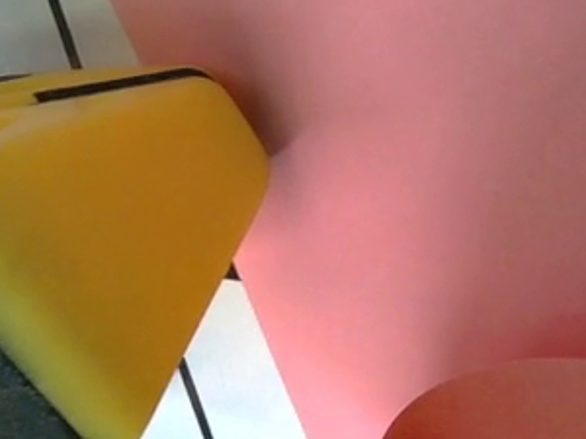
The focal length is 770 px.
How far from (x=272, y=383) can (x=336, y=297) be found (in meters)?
0.029

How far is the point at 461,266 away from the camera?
84mm

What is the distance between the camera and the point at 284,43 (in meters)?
0.091

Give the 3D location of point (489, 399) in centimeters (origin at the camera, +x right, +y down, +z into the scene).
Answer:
(2.2, 2.1, 8.6)

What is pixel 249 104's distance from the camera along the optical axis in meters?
0.101

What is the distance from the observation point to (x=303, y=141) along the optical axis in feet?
0.314

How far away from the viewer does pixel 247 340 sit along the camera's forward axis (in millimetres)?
126

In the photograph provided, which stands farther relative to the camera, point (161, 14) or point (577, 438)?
point (161, 14)

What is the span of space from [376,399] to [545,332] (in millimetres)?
33

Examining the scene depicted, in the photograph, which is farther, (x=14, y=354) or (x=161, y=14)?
(x=161, y=14)

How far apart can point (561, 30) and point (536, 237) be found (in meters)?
0.021

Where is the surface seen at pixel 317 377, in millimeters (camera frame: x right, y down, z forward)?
(4, 23, 113)

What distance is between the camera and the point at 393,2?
77mm

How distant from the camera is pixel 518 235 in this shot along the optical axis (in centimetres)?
7.6

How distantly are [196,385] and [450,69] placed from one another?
91mm

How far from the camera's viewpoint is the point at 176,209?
0.084 meters

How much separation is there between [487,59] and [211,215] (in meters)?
0.035

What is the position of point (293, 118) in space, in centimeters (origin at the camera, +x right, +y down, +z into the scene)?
(0.0, -1.2, 9.5)

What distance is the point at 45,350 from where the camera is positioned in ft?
0.239
